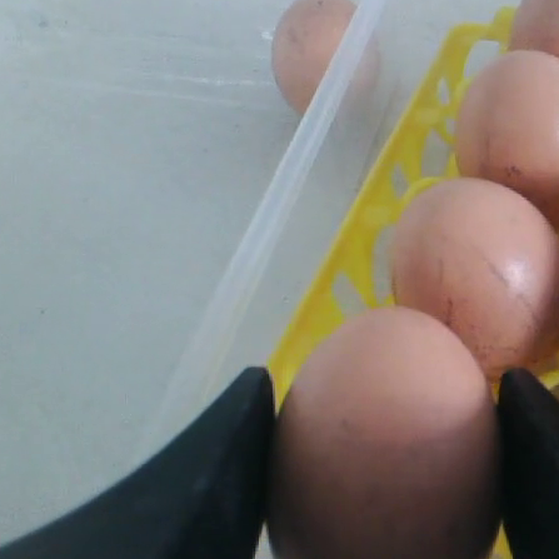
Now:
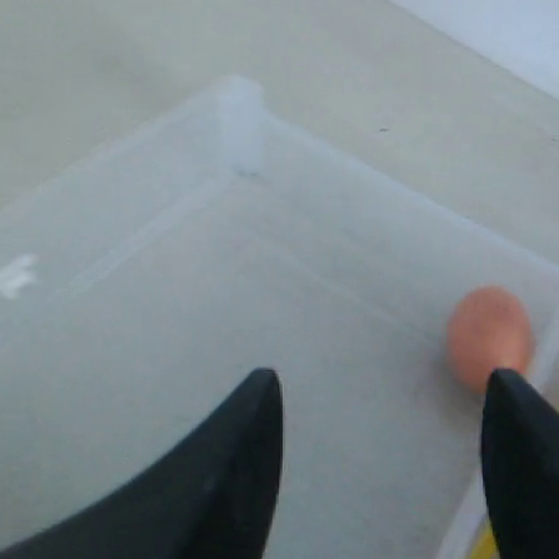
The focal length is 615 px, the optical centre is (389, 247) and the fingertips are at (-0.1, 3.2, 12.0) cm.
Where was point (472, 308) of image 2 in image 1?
[281, 20]
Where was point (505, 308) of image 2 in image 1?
[320, 2]
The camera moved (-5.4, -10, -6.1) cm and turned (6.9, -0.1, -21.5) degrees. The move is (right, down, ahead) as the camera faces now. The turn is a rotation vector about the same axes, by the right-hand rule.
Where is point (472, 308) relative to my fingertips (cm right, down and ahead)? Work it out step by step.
Match in image 1: (281, 20)
Lens distortion: small
Corrected for the turn = (281, 20) rotated by (-6.9, 0.1, 21.5) degrees = (360, 77)
Disparity in y = 77 − 308 = -231 px
Pixels from centre = 77 − 247 = -170 px
Depth = (focal length × move down − pixels from centre × move ahead) ÷ disparity = (615 × (-10) − (-170) × (-6.1)) ÷ (-231) = (-6150 − 1037) ÷ (-231) = -7187 ÷ (-231) = 31.1 cm
Right of the camera = (x − centre x) × depth ÷ focal length = (472 − 389) × 31.1 ÷ 615 = 4.2 cm
Down from the camera = (y − centre y) × depth ÷ focal length = (308 − 247) × 31.1 ÷ 615 = 3.1 cm
From the fingertips = (right, down, depth) − fingertips = (4.2, 3.1, 31.1) − (-0.1, 3.2, 12.0) = (4.3, -0.1, 19.1) cm
Between the fingers? no
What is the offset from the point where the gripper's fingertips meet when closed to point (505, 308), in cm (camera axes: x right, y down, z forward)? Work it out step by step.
Match in image 1: (320, 2)
Lens distortion: small
Corrected for the turn = (320, 2) rotated by (-6.9, 0.1, 21.5) degrees = (401, 75)
Disparity in y = 75 − 308 = -233 px
Pixels from centre = 75 − 247 = -172 px
Depth = (focal length × move down − pixels from centre × move ahead) ÷ disparity = (615 × (-10) − (-172) × (-6.1)) ÷ (-233) = (-6150 − 1049.2) ÷ (-233) = -7199.2 ÷ (-233) = 30.9 cm
Right of the camera = (x − centre x) × depth ÷ focal length = (505 − 389) × 30.9 ÷ 615 = 5.8 cm
Down from the camera = (y − centre y) × depth ÷ focal length = (308 − 247) × 30.9 ÷ 615 = 3.1 cm
From the fingertips = (right, down, depth) − fingertips = (5.8, 3.1, 30.9) − (-0.1, 3.2, 12.0) = (5.9, -0.1, 18.9) cm
Between the fingers? no
